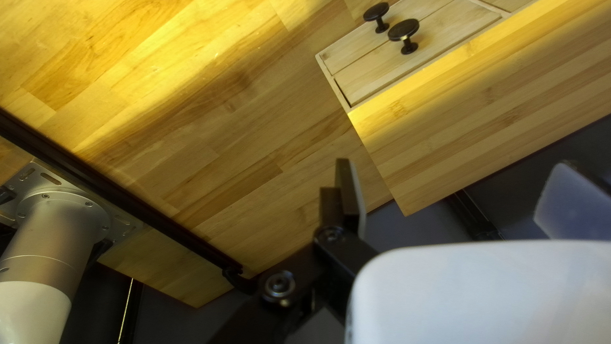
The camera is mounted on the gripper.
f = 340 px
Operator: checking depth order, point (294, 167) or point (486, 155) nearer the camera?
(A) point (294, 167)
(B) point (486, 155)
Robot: B
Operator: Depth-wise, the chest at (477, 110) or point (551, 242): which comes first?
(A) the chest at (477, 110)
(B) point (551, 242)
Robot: B
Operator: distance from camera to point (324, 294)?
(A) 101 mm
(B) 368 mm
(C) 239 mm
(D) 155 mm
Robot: A
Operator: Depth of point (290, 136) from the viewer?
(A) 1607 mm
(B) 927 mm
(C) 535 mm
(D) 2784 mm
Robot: C
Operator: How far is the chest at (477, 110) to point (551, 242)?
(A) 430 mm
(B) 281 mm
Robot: B
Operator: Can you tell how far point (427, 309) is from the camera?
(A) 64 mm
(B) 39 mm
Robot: A
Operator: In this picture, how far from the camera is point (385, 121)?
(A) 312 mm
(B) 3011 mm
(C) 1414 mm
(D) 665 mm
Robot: A
